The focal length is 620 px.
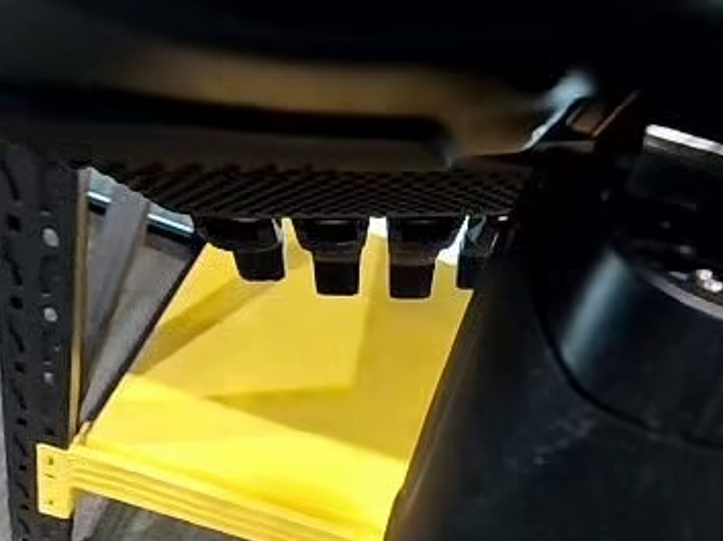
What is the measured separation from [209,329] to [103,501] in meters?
0.203

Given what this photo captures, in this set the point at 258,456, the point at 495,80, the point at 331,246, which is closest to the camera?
the point at 495,80

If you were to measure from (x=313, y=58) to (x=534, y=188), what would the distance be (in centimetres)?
2.9

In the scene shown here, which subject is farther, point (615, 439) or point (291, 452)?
point (291, 452)

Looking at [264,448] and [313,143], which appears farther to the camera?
[264,448]

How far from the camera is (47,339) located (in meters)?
0.425

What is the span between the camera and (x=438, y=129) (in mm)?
61

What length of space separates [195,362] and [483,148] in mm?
470

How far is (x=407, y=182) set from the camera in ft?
0.261

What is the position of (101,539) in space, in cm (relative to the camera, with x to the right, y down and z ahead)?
(-23.5, 24.3, 54.5)

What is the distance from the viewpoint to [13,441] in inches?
18.53

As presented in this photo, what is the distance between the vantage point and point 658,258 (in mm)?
55

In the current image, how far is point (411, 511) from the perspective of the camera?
0.274ft

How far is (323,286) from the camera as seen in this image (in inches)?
6.75

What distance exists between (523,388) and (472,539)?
2.2cm

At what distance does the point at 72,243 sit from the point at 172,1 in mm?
381

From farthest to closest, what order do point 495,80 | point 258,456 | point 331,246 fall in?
point 258,456
point 331,246
point 495,80

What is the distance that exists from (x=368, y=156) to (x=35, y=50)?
31 millimetres

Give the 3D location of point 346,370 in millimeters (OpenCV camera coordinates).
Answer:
(-14, 89, 541)

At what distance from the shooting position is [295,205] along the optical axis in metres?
0.093

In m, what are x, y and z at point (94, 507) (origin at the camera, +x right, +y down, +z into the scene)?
(-0.248, 0.221, 0.564)

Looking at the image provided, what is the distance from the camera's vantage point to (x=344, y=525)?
1.452 ft
